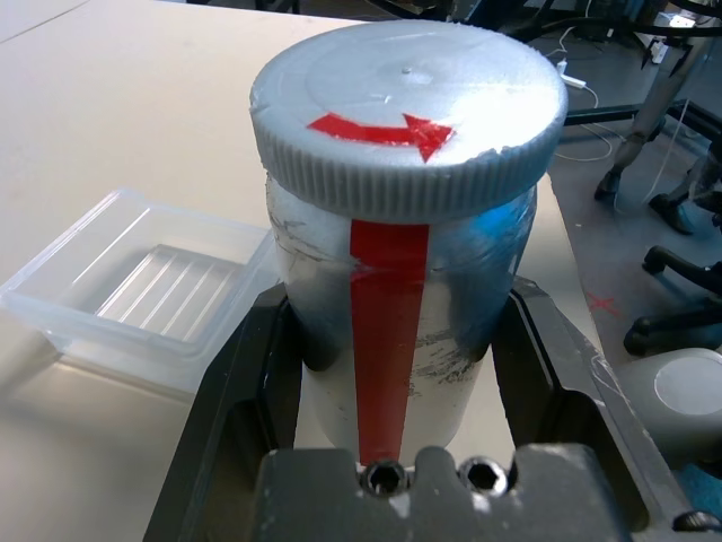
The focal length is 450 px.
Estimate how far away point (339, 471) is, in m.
0.06
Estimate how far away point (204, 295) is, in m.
0.25
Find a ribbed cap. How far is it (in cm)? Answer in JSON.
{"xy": [397, 121], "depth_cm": 6.8}
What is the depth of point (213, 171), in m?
0.34
